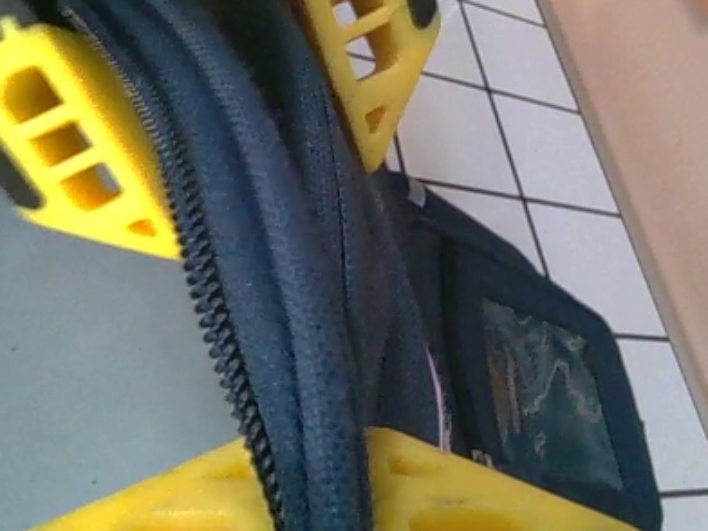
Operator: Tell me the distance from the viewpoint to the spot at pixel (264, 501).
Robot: 74 millimetres
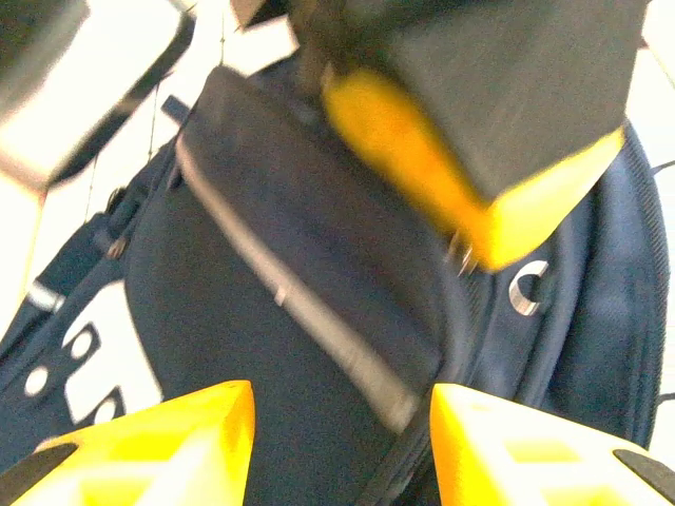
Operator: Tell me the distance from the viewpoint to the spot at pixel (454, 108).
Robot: 70 millimetres
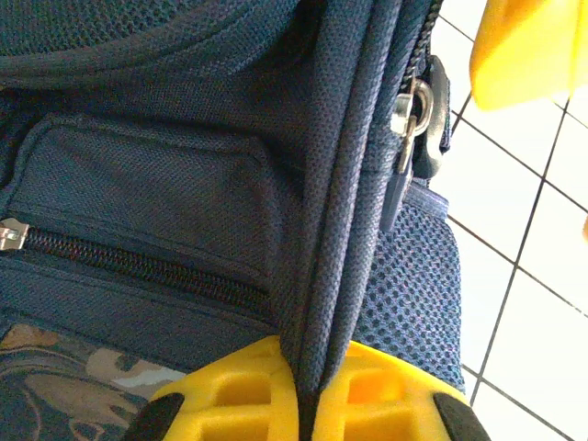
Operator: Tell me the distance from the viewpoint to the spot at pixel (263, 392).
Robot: 71 millimetres
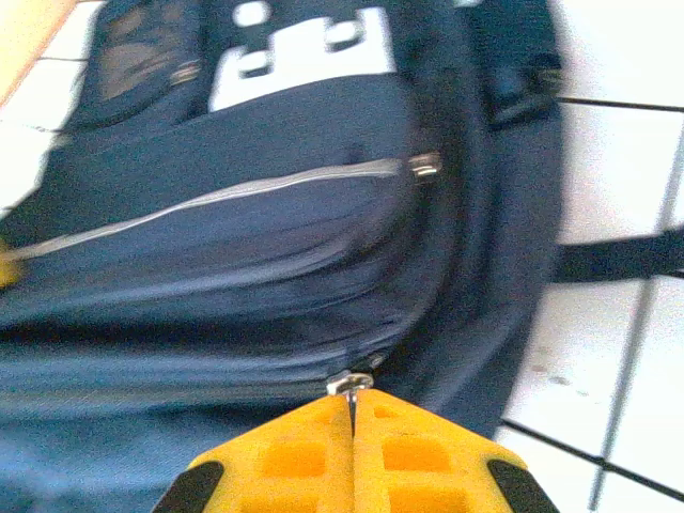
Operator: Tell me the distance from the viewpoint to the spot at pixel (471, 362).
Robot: 186 millimetres
